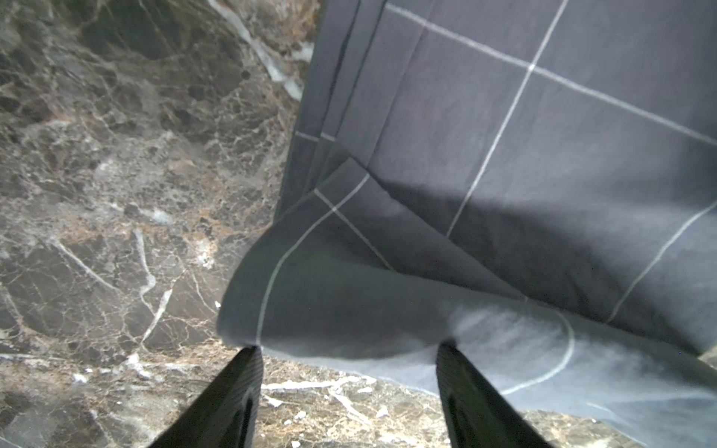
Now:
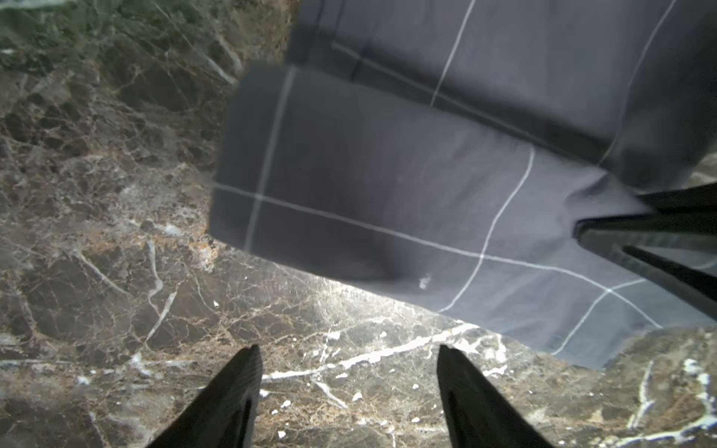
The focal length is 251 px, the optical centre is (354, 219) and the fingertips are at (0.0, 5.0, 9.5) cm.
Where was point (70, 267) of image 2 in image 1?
[49, 257]
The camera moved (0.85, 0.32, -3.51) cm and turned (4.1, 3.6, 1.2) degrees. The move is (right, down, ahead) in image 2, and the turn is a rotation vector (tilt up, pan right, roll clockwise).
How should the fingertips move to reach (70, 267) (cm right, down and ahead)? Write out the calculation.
In image 1: (49, 257)
Lens distortion: small
Without the rotation = (49, 257) rotated by (-4.1, -3.6, -1.2) degrees = (3, 287)
Parallax in x = 3 − 70 = -67 px
Pixels from centre = 3 − 354 = -351 px
Depth = (focal length × move right − pixels from centre × move ahead) / parallax = (251 × 0.85 − (-351) × (-3.51)) / (-67) = (213.35 − 1232.01) / (-67) = -1018.66 / (-67) = 15.2 cm
Right of the camera ≈ -17.3 cm
Down from the camera ≈ 2.7 cm
Offset = (right, down, depth) − fingertips = (-17.3, 2.7, 15.2) − (0.0, 5.0, 9.5) = (-17.3, -2.3, 5.7) cm
Is that point where the fingertips would close? no
